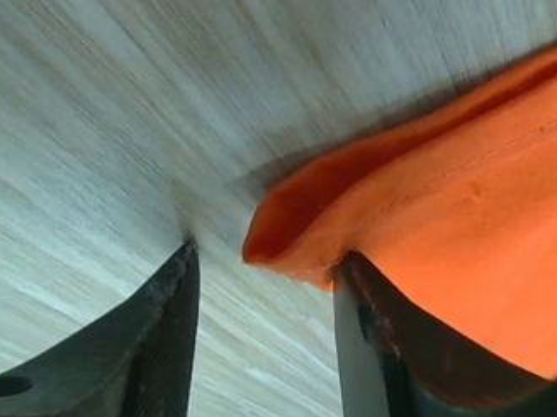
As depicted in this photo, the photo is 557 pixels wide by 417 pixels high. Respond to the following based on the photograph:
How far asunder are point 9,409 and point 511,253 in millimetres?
125

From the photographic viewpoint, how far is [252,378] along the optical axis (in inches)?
8.58

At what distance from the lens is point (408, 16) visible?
0.099m

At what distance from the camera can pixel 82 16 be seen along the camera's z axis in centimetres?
9.4

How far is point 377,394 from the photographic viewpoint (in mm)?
90

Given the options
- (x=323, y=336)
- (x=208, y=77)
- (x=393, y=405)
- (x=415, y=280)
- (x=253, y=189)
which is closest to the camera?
(x=393, y=405)

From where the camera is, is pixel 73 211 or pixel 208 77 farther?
pixel 73 211

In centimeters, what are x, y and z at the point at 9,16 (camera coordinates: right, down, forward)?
(-3.8, -2.7, 9.3)

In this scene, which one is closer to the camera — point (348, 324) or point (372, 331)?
point (372, 331)

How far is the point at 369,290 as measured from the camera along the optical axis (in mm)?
115

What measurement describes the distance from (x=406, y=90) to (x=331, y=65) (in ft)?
0.050

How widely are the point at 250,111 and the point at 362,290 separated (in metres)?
0.036

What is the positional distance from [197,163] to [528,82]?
6.0 centimetres

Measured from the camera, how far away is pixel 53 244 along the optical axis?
0.466 feet

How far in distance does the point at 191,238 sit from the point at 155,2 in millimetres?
63

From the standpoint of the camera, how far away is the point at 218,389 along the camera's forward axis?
0.729 ft

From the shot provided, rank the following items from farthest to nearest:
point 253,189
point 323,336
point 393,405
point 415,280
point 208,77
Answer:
1. point 323,336
2. point 415,280
3. point 253,189
4. point 208,77
5. point 393,405

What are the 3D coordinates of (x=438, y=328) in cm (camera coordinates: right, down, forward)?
(2.4, 1.7, 9.8)

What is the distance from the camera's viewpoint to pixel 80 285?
0.515ft

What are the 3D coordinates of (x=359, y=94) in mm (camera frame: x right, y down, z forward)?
(14, -19, 112)

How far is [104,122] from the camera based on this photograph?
0.112m

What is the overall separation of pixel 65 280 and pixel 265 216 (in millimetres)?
53

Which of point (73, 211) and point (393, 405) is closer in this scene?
point (393, 405)
